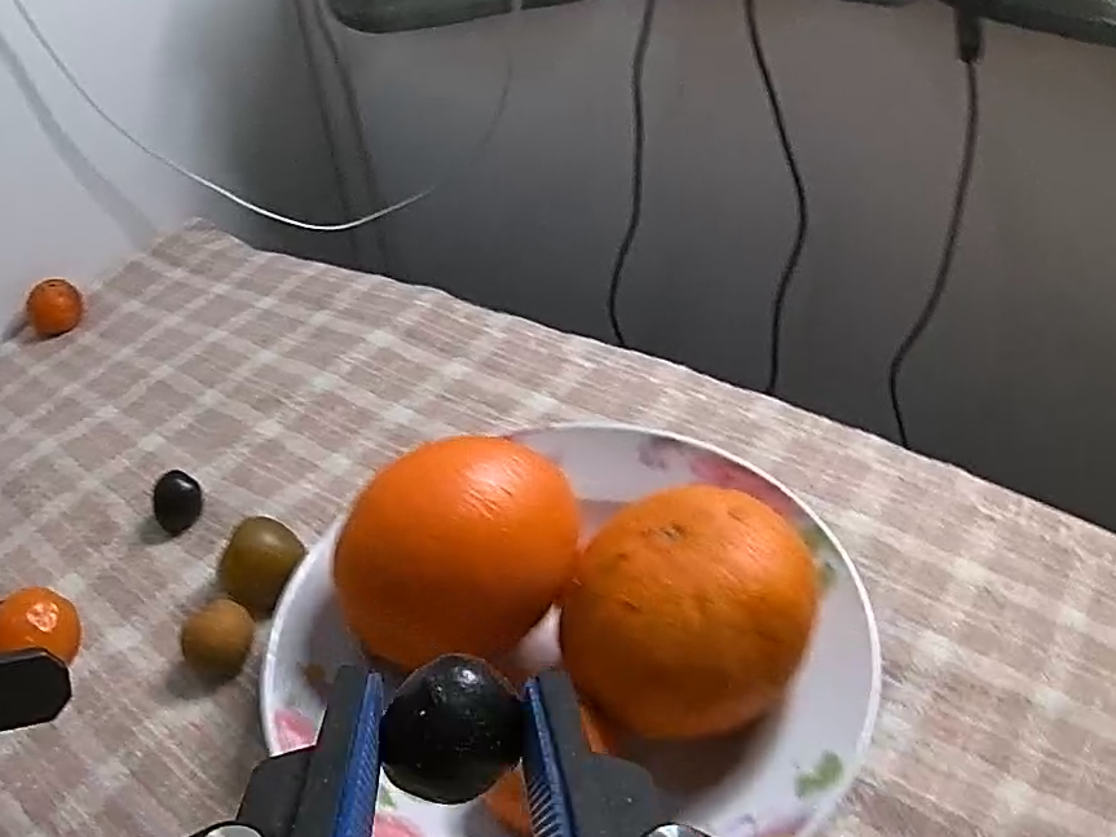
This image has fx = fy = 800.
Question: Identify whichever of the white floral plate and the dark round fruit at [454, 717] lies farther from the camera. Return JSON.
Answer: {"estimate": "white floral plate"}

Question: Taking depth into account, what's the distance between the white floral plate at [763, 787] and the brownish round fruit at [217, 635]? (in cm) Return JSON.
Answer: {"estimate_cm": 17.8}

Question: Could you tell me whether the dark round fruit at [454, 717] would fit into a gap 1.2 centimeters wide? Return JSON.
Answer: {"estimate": false}

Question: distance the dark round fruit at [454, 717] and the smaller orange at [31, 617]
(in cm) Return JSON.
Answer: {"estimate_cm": 11.9}

